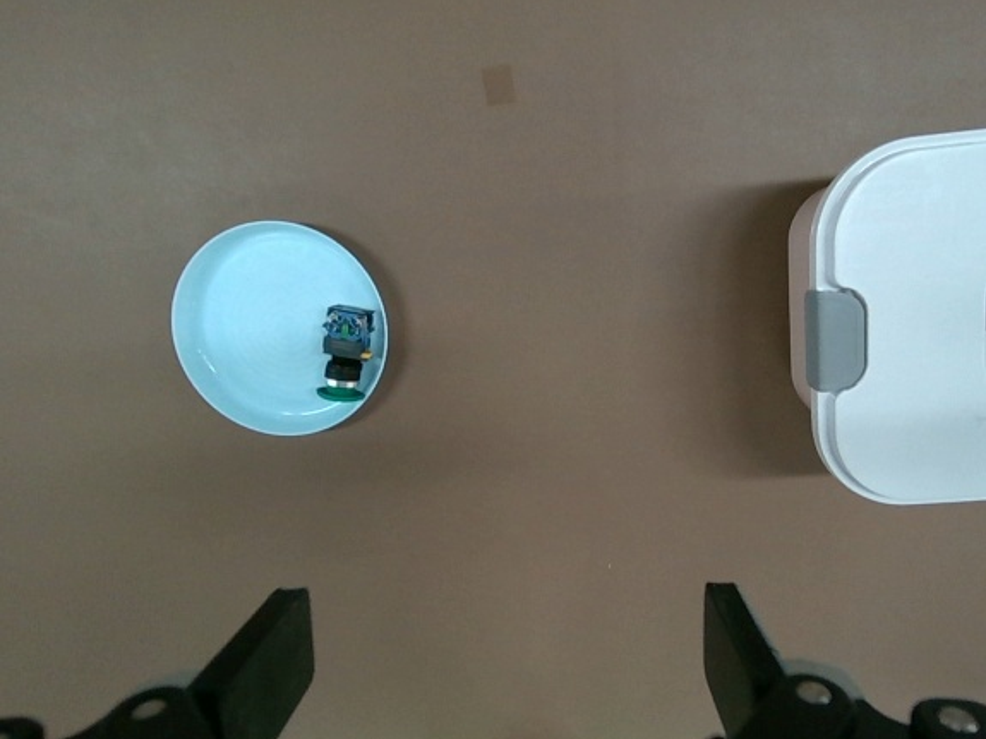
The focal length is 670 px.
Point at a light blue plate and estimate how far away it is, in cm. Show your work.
Position in the image: (258, 288)
Edge pixels: (279, 222), (279, 434)
Apparent size = 434 - 222 = 212 px
Actual size ≈ 18.5 cm
Distance from the camera = focal length · actual size / apparent size = 670 · 18.5 / 212 = 58.5 cm
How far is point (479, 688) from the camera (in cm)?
64.8
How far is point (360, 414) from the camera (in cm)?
59.5
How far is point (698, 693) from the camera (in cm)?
64.3
